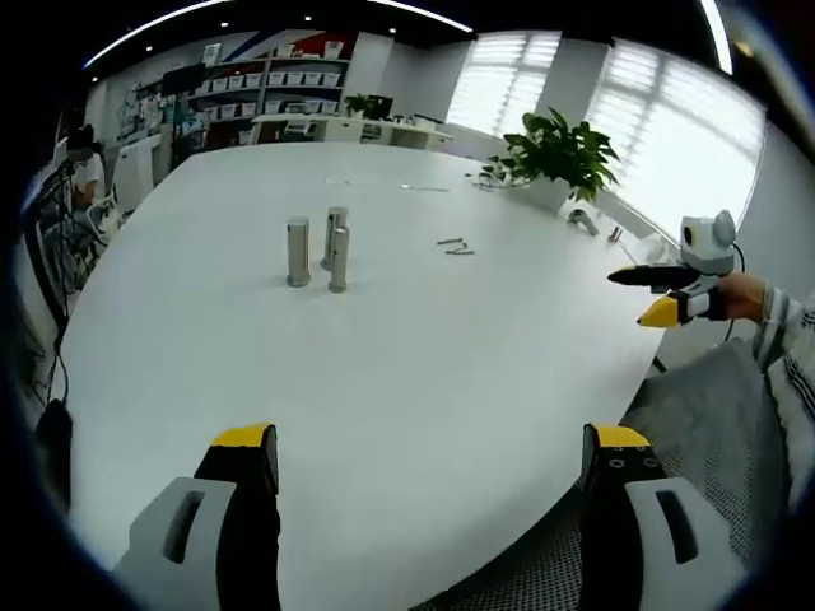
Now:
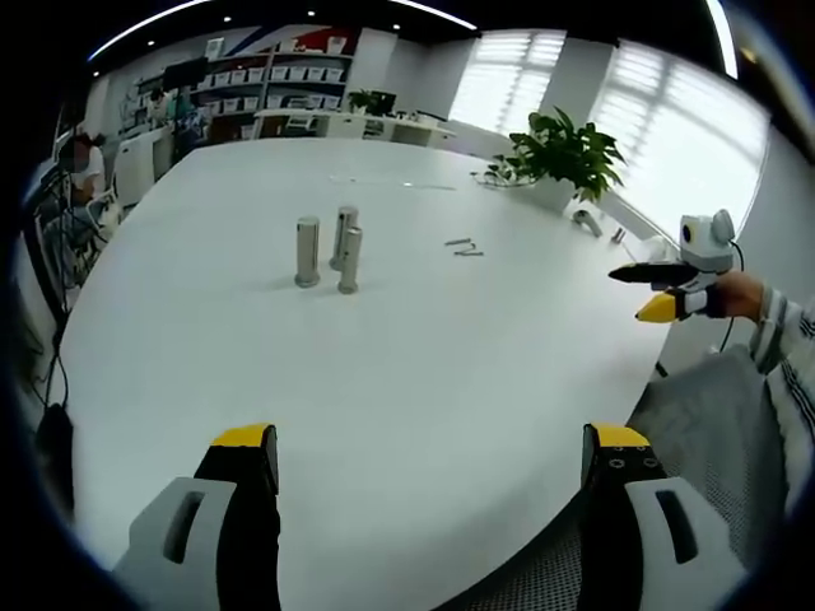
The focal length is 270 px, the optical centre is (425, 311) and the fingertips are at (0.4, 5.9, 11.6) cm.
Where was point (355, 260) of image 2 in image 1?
[345, 259]
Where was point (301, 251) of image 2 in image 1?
[292, 251]
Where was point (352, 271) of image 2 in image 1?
[341, 270]
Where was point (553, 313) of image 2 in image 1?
[547, 311]
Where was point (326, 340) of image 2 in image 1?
[317, 338]
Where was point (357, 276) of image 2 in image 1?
[346, 276]
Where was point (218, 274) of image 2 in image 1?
[212, 275]
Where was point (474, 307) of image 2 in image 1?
[466, 305]
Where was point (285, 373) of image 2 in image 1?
[276, 370]
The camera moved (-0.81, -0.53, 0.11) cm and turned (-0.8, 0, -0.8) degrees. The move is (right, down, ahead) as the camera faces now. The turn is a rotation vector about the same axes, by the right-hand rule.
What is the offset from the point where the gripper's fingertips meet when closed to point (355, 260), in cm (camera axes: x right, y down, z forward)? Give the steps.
Match in image 1: (345, 259)
Lens distortion: small
Without the rotation = (345, 259) rotated by (0.8, 0, 0.8) degrees = (346, 254)
Parallax in x = 346 - 355 = -9 px, too small to triangulate
Depth by eye ≈ 22.8 cm
Right of the camera ≈ -6.1 cm
Down from the camera ≈ -4.4 cm
From the fingertips = (right, down, depth) - fingertips = (-6.1, -4.4, 22.8) - (0.4, 5.9, 11.6) = (-6.5, -10.3, 11.2) cm
Between the fingers? no
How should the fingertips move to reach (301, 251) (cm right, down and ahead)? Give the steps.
Match in image 1: (292, 251)
Lens distortion: small
Without the rotation = (292, 251) rotated by (0.8, 0, 0.8) degrees = (292, 245)
Parallax in x = 292 - 301 = -9 px, too small to triangulate
Depth by eye ≈ 21.5 cm
Right of the camera ≈ -10.9 cm
Down from the camera ≈ -5.2 cm
From the fingertips = (right, down, depth) - fingertips = (-10.9, -5.2, 21.5) - (0.4, 5.9, 11.6) = (-11.3, -11.1, 9.9) cm
Between the fingers? no
